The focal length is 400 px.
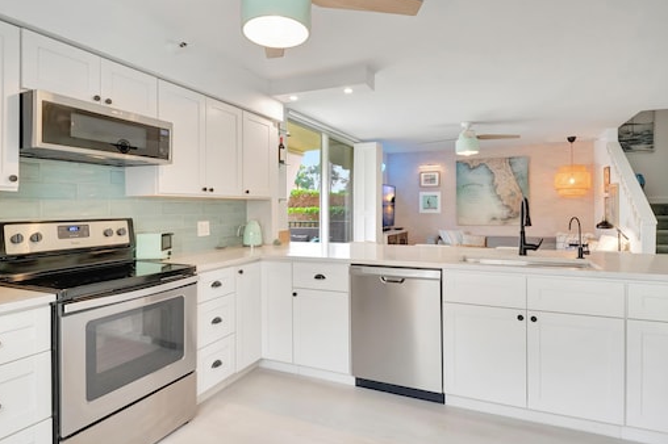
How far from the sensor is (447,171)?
297 inches

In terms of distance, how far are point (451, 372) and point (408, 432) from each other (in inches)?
18.5

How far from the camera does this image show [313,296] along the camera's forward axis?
2.84 metres

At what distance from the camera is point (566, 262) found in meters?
2.48

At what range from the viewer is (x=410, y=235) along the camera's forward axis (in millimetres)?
7902

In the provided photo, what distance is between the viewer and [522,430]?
2230 millimetres

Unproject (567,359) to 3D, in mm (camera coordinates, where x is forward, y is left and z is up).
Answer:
(2193, -1259, -739)

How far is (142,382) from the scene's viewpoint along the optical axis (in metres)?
1.98

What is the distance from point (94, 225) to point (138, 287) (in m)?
0.63

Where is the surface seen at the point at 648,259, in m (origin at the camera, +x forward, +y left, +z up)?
(2.54, -1.98, -0.23)

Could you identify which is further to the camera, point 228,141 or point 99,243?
point 228,141

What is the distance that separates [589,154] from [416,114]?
376cm

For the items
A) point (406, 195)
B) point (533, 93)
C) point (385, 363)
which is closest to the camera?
point (385, 363)

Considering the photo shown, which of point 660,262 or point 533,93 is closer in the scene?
point 660,262

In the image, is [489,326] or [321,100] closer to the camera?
[489,326]

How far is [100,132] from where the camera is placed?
2.03 meters

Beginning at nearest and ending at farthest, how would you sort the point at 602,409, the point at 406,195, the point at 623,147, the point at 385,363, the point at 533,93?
the point at 602,409
the point at 385,363
the point at 533,93
the point at 623,147
the point at 406,195

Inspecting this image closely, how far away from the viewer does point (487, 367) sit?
2378mm

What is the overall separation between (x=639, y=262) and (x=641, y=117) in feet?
16.3

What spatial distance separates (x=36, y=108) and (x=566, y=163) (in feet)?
23.5

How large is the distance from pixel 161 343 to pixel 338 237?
12.8 feet

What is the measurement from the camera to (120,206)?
8.30 ft

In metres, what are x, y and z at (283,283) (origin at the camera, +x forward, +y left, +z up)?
(2.95, 0.37, -0.44)
